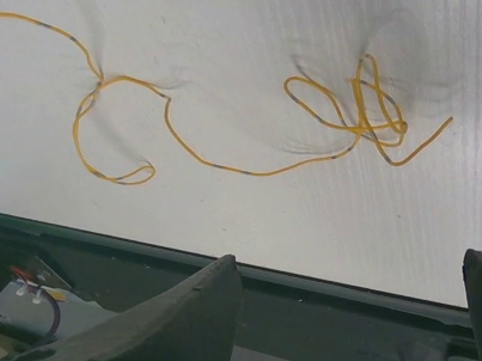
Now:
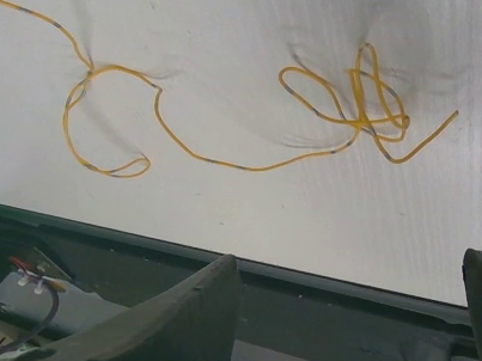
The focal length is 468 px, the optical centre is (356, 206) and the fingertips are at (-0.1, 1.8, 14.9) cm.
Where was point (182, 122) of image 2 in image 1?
[190, 130]
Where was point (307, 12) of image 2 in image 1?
[311, 26]
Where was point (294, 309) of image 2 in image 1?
[294, 313]
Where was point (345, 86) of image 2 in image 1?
[346, 95]
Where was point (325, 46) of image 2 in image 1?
[328, 57]
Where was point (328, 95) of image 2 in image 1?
[330, 103]
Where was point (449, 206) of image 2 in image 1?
[444, 208]
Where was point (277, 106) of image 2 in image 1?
[281, 114]
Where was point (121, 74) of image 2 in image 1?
[130, 85]
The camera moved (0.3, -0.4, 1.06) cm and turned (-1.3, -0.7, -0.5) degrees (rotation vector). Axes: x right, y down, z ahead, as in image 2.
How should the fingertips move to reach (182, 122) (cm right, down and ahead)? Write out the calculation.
Same point in image 1: (190, 130)
Lens distortion: small, but the point shifts too little to triangulate reliably
Depth ≈ 24.0 cm
Right of the camera = (x − centre x) × depth ÷ focal length = (182 − 356) × 24.0 ÷ 468 = -8.9 cm
Down from the camera = (y − centre y) × depth ÷ focal length = (122 − 206) × 24.0 ÷ 468 = -4.3 cm
From the fingertips = (right, down, depth) − fingertips = (-8.9, -4.3, 24.0) − (-0.1, 1.8, 14.9) = (-8.8, -6.1, 9.1) cm
Between the fingers? no
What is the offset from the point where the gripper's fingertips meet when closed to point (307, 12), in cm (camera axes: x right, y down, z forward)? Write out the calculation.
Same point in image 1: (311, 26)
Lens distortion: small
Without the rotation = (311, 26) rotated by (1.3, 0.7, 0.5) degrees = (318, 14)
Shift in x = 318 − 307 = 11 px
Pixels from centre = 318 − 356 = -38 px
Depth = (focal length × move right − pixels from centre × move ahead) ÷ shift = (468 × 0.3 − (-38) × 1.06) ÷ 11 = (140.4 − (-40.28)) ÷ 11 = 180.68 ÷ 11 = 16.4 cm
Right of the camera = (x − centre x) × depth ÷ focal length = (307 − 356) × 16.4 ÷ 468 = -1.7 cm
Down from the camera = (y − centre y) × depth ÷ focal length = (12 − 206) × 16.4 ÷ 468 = -6.8 cm
From the fingertips = (right, down, depth) − fingertips = (-1.7, -6.8, 16.4) − (-0.1, 1.8, 14.9) = (-1.6, -8.6, 1.5) cm
Between the fingers? no
